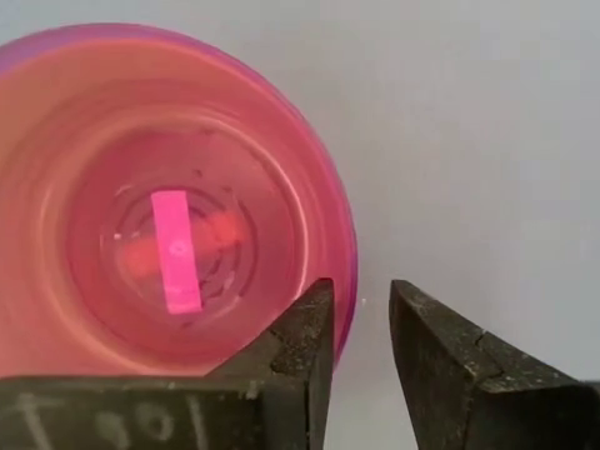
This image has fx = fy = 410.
What distance separates pixel (413, 233) from the camera? Answer in a sentence.

I'd estimate 16.0 centimeters.

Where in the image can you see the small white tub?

I can't see the small white tub here.

